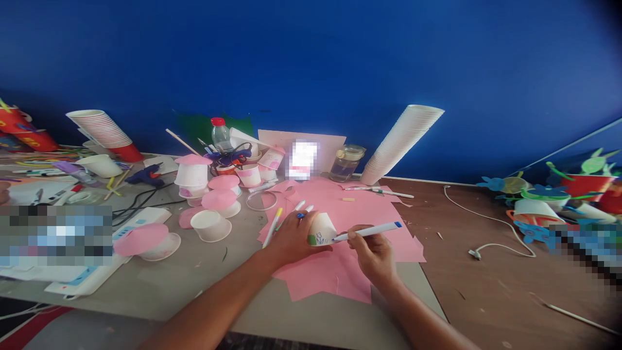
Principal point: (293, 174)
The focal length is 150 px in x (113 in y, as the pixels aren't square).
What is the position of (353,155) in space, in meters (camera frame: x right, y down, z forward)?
(0.166, -0.070, 0.425)

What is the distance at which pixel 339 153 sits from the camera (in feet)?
1.42

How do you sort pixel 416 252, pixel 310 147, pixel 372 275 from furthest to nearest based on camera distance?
pixel 310 147
pixel 416 252
pixel 372 275

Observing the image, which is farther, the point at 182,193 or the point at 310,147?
the point at 310,147

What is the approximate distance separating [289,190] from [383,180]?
0.35m

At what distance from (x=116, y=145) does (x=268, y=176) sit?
1.641ft

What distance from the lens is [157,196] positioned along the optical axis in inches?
17.29

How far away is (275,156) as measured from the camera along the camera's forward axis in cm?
46.4

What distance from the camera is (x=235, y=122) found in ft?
1.39

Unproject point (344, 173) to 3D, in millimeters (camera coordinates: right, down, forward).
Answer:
(160, -6, 488)

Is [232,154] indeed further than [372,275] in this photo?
Yes

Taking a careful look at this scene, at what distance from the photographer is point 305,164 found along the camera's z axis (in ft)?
1.58

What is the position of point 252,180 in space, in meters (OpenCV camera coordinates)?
(-0.117, 0.019, 0.440)

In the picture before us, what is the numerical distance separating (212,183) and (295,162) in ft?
0.79

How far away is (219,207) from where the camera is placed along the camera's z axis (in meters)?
0.34

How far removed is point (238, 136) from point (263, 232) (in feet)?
1.08

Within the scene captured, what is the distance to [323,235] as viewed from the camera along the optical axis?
0.29 metres

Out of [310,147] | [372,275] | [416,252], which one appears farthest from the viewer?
[310,147]

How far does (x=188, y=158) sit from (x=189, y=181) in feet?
0.22

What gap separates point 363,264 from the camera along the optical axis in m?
0.23

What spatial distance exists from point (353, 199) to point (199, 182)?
40.7 centimetres

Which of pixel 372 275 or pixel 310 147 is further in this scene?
pixel 310 147

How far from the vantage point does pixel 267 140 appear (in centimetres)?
47.5
